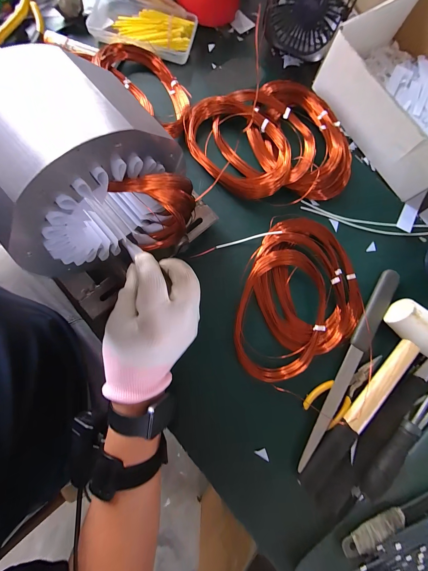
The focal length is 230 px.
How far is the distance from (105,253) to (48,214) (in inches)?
3.30

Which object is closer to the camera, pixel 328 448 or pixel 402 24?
pixel 328 448

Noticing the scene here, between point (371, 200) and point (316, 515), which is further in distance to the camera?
point (371, 200)

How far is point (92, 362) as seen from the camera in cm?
43.4

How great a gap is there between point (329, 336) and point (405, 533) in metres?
0.23

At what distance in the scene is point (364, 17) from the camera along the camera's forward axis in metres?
0.31

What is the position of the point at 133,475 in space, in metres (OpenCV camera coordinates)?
(-0.077, 0.180, 0.223)

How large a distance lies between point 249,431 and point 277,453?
0.129 feet

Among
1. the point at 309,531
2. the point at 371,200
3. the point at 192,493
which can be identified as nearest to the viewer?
the point at 309,531

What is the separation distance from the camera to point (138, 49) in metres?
0.36

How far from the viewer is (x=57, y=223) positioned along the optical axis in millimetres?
157

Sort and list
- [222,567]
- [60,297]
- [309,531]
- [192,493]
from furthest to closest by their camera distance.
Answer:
[192,493]
[222,567]
[60,297]
[309,531]

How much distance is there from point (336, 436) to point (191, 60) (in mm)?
586

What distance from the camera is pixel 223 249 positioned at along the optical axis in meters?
0.33

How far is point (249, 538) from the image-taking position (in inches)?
23.92

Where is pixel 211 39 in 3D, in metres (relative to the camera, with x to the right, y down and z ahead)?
(-0.005, -0.407, 0.388)

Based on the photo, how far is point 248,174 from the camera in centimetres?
34.6

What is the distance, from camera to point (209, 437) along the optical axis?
0.966 feet

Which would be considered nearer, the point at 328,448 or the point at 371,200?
the point at 328,448

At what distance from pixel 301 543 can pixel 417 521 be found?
0.14 meters

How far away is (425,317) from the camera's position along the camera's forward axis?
27.9cm

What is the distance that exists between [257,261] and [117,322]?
18.9 cm

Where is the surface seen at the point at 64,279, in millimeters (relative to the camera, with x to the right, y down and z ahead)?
(-173, -7, 271)
